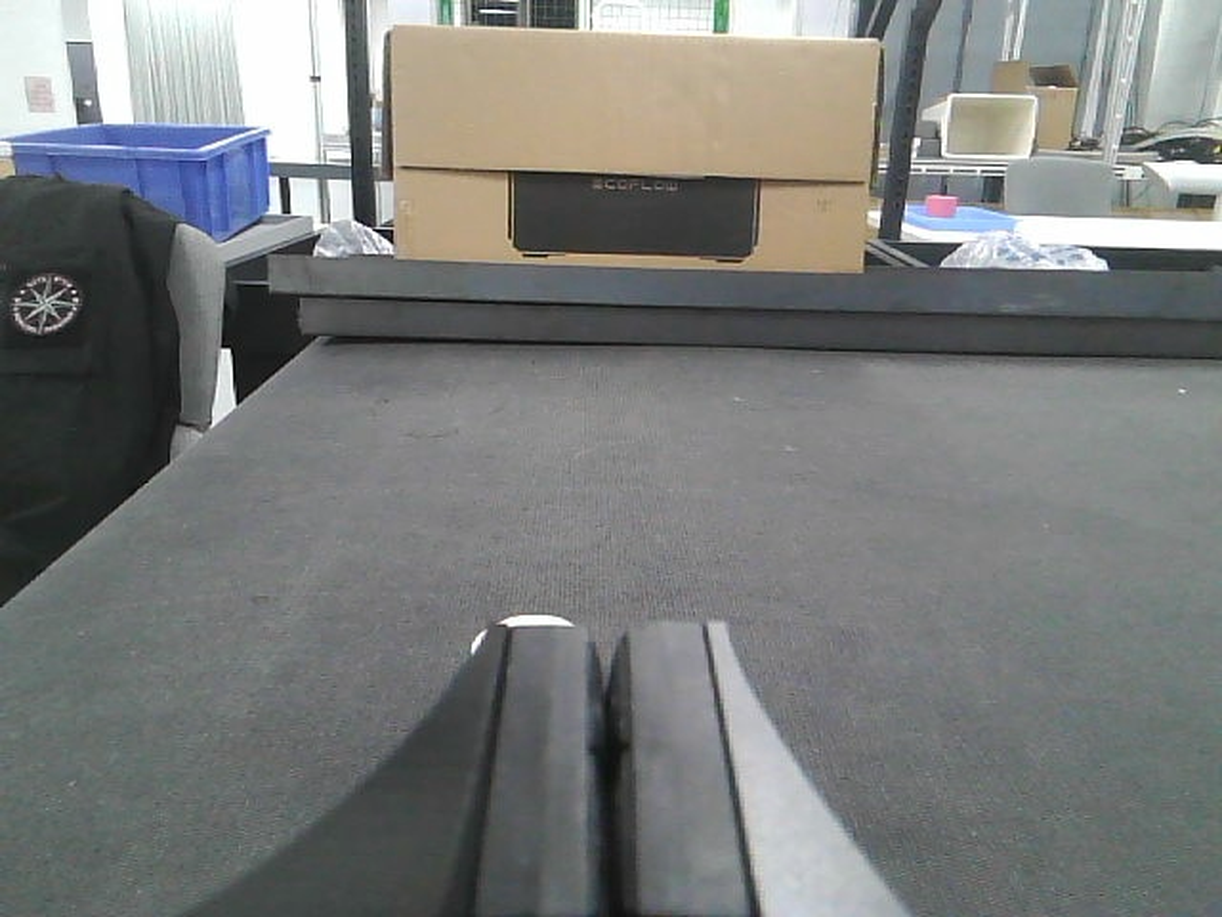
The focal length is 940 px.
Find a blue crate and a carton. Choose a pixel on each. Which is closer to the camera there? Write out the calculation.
Blue crate: pixel (144, 170), depth ≈ 141.4 cm
Carton: pixel (631, 144), depth ≈ 89.1 cm
Comparison: 89.1 < 141.4
Answer: carton
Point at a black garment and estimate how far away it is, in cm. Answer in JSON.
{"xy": [67, 365], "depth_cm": 100.8}
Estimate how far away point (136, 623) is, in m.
0.45
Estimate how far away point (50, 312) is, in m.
1.00
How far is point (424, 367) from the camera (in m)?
0.89
